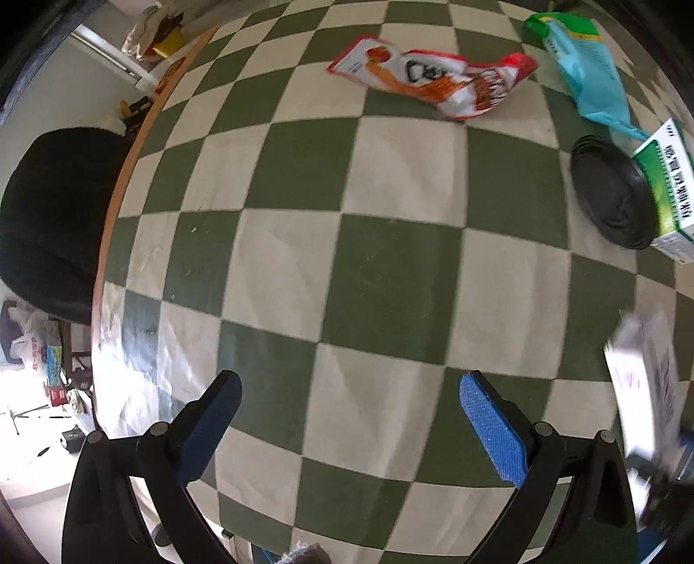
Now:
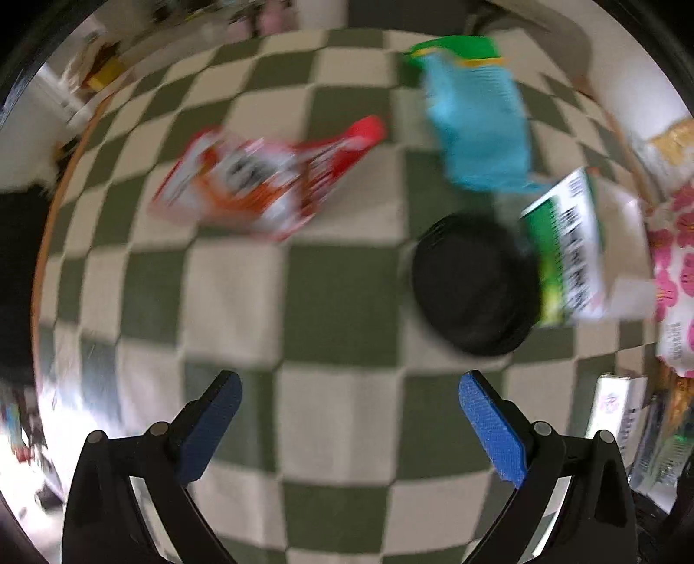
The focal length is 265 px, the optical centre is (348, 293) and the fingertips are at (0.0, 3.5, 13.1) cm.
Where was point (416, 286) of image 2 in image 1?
[573, 183]
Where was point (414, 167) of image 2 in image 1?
[554, 100]
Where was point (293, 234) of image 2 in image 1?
[472, 121]
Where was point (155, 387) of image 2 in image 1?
[295, 247]
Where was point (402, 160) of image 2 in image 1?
[545, 93]
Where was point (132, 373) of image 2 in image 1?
[261, 237]
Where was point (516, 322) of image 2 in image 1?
[640, 233]
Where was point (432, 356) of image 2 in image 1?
[589, 243]
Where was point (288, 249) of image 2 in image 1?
[467, 131]
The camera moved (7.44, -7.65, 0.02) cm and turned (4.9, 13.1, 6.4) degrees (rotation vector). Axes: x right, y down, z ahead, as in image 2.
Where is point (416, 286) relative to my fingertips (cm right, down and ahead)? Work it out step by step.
Match in image 1: (573, 183)
Lens distortion: too large to triangulate
Depth ≈ 16.0 cm
Right of the camera = (x − centre x) × depth / focal length = (416 − 348) × 16.0 / 265 = 4.1 cm
Down from the camera = (y − centre y) × depth / focal length = (286 − 293) × 16.0 / 265 = -0.4 cm
From the fingertips = (right, down, depth) − fingertips = (4.1, -0.4, 16.0) − (0.0, 3.5, 13.1) = (4.1, -3.9, 2.9) cm
Is that point where the fingertips would close? no
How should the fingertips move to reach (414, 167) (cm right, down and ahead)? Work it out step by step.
Match in image 1: (554, 100)
Lens distortion: too large to triangulate
Depth ≈ 17.3 cm
Right of the camera ≈ 4.8 cm
Down from the camera ≈ -9.2 cm
From the fingertips = (right, down, depth) − fingertips = (4.8, -9.2, 17.3) − (0.0, 3.5, 13.1) = (4.8, -12.7, 4.2) cm
Is that point where the fingertips would close? no
